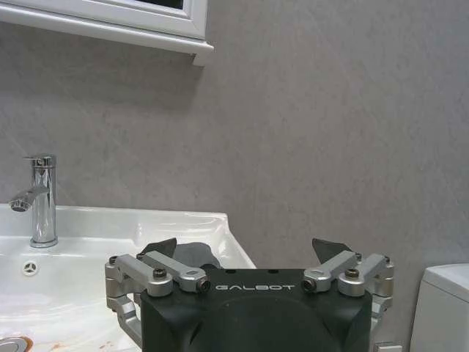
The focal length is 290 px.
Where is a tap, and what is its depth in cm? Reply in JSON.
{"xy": [39, 197], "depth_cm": 57.6}
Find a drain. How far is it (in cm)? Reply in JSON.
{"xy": [30, 267], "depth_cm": 55.2}
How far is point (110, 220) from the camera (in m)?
0.67
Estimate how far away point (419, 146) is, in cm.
88.9
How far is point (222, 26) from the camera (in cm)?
70.8
